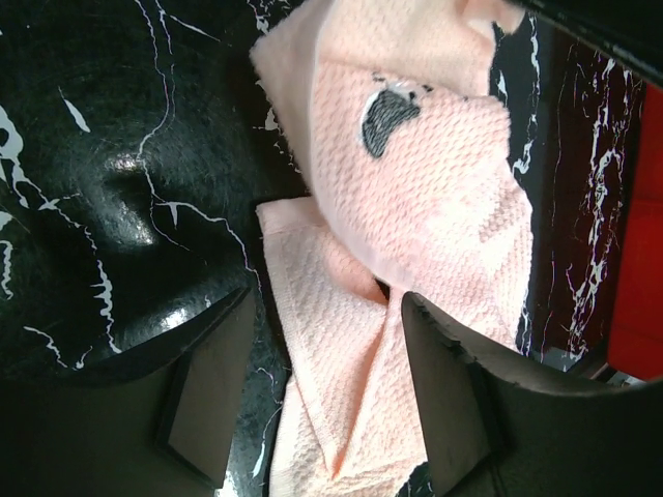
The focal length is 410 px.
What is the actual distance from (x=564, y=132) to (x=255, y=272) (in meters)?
0.262

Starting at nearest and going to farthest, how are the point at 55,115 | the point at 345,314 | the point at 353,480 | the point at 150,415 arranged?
1. the point at 150,415
2. the point at 55,115
3. the point at 345,314
4. the point at 353,480

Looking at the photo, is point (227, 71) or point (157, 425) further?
point (227, 71)

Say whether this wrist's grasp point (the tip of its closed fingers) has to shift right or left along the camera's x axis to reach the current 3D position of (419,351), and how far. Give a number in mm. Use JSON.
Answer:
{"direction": "right", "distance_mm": 28}

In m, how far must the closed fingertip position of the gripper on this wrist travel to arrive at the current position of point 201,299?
0.052

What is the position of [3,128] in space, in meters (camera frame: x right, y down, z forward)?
(-0.095, -0.035, 0.115)

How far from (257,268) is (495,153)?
0.132m

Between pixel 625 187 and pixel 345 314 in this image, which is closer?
pixel 345 314

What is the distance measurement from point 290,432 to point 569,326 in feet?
1.025

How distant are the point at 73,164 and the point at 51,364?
0.222 ft

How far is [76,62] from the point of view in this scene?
12.1cm

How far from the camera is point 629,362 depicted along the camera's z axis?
44.4 cm

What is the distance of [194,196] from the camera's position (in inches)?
5.94

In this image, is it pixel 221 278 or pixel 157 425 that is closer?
pixel 157 425

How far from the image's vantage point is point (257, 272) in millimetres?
174

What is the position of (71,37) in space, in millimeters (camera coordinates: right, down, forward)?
(-78, -64, 119)

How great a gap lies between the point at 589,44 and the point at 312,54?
0.305 ft

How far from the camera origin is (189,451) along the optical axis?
0.087 metres

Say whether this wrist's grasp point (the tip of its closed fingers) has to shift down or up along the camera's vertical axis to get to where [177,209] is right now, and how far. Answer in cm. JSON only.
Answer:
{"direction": "up", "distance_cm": 3.5}

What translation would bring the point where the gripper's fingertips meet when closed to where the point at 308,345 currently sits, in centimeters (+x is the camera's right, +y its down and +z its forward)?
(-1.0, 2.4, 4.0)

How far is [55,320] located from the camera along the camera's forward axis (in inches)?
5.23

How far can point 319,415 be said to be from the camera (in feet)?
0.680

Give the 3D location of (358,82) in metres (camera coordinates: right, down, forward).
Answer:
(0.010, -0.068, 0.162)

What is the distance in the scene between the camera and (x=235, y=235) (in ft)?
0.539

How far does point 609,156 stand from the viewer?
0.357m

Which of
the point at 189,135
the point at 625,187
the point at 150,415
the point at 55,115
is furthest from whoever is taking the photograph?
the point at 625,187

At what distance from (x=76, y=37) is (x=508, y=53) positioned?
8.91 inches
